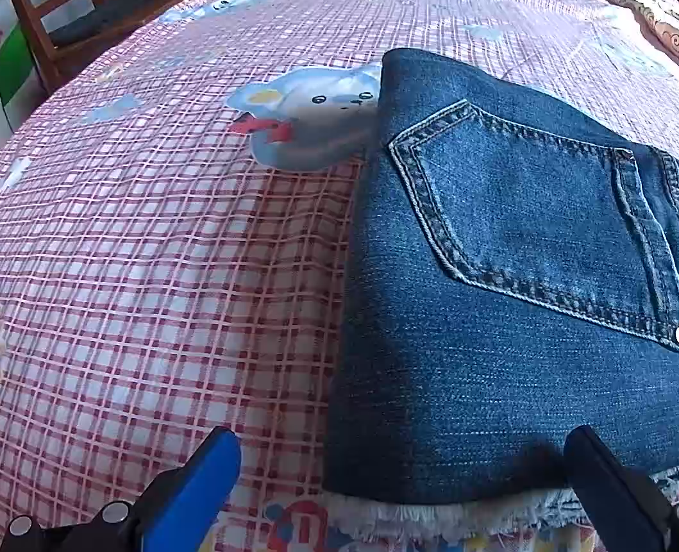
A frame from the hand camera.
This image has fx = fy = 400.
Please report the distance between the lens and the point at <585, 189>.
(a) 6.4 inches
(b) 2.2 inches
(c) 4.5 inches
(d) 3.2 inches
a
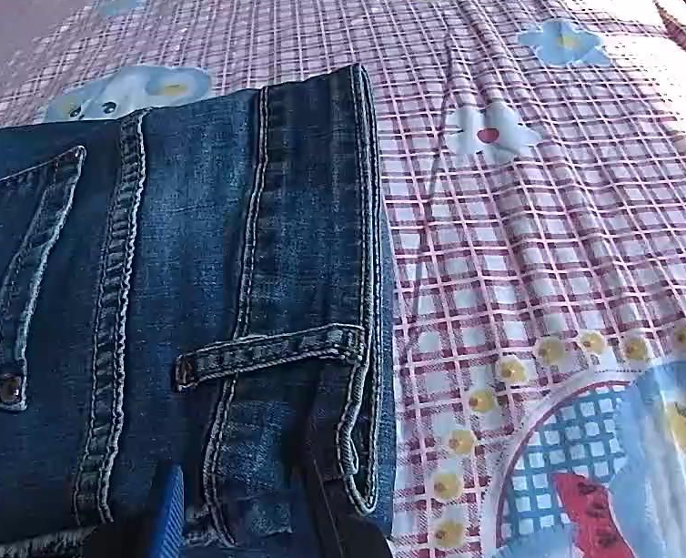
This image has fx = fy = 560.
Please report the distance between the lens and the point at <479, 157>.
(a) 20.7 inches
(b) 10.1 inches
b
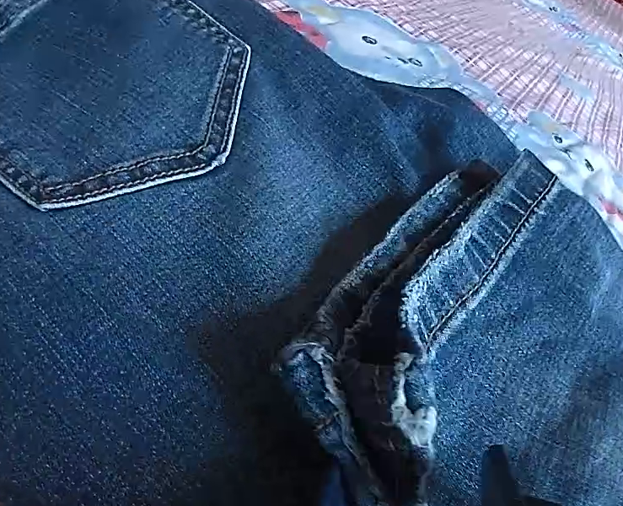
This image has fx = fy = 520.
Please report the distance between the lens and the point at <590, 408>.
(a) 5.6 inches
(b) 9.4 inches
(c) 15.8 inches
a
